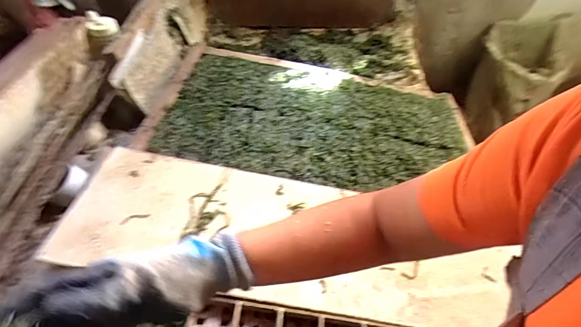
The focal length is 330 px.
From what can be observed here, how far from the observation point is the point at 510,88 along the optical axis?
1382 mm

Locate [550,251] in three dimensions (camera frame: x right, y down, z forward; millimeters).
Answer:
(177, 60, 223)

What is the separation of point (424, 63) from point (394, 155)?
1062 mm

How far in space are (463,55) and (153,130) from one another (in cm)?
147.7

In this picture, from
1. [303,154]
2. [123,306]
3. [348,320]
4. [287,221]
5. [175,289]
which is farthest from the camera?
[303,154]

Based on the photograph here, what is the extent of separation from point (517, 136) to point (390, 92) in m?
0.742

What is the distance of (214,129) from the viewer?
706 millimetres

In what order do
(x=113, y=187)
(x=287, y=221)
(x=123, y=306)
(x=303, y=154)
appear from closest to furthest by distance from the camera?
1. (x=123, y=306)
2. (x=287, y=221)
3. (x=113, y=187)
4. (x=303, y=154)

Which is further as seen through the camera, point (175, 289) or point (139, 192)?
point (139, 192)

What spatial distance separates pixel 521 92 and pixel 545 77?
10.2cm

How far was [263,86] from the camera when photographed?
0.847 m

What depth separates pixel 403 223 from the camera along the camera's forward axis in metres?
0.346

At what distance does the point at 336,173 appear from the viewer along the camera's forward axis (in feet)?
2.232

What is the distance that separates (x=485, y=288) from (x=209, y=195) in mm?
485

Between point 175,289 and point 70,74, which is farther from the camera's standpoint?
point 70,74

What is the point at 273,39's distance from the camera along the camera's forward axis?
52.63 inches

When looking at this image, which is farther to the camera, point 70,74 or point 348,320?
point 70,74

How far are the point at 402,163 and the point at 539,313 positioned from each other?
0.512 meters

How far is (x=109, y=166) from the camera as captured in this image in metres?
0.577

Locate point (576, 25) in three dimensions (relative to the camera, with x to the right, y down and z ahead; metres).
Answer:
(1.109, -0.534, 1.271)

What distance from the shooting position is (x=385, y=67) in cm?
125.9

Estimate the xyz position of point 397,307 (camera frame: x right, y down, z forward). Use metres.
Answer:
(0.159, 0.214, 0.488)

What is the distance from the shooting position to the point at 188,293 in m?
0.293
